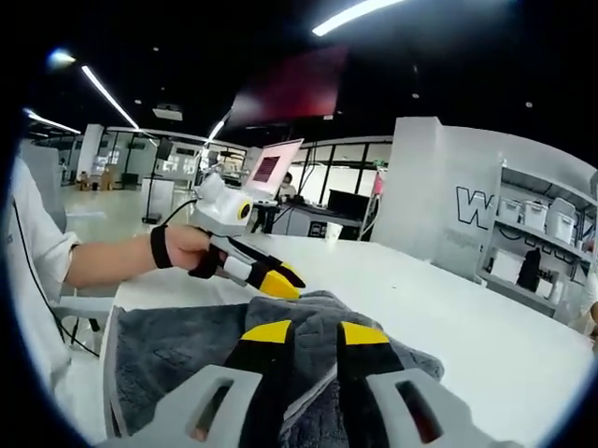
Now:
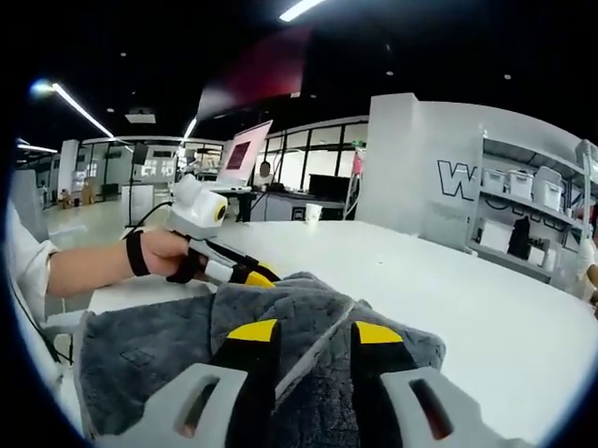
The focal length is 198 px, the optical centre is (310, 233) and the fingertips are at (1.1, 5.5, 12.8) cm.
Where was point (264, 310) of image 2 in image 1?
[294, 323]
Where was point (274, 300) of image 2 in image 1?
[304, 316]
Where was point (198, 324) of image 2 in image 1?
[230, 331]
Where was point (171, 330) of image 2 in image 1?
[204, 334]
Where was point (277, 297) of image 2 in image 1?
[307, 314]
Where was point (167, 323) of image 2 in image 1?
[200, 326]
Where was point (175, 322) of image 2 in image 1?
[207, 326]
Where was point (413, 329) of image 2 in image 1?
[418, 352]
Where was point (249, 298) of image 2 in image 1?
[280, 312]
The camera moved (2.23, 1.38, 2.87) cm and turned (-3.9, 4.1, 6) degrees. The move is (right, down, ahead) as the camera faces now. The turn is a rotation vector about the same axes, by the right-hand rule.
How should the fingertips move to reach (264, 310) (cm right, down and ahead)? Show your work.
In image 1: (294, 323)
Lens distortion: too large to triangulate
Depth ≈ 17.8 cm
Right of the camera ≈ -4.5 cm
Down from the camera ≈ 7.5 cm
From the fingertips = (right, down, depth) − fingertips = (-4.5, 7.5, 17.8) − (1.1, 5.5, 12.8) = (-5.6, 2.0, 5.0) cm
If I closed now, would that point be between the fingertips? no
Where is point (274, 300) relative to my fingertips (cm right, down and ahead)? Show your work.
In image 1: (304, 316)
Lens distortion: too large to triangulate
Depth ≈ 18.1 cm
Right of the camera ≈ -3.5 cm
Down from the camera ≈ 6.4 cm
From the fingertips = (right, down, depth) − fingertips = (-3.5, 6.4, 18.1) − (1.1, 5.5, 12.8) = (-4.6, 0.9, 5.3) cm
If I closed now, would that point be between the fingertips? no
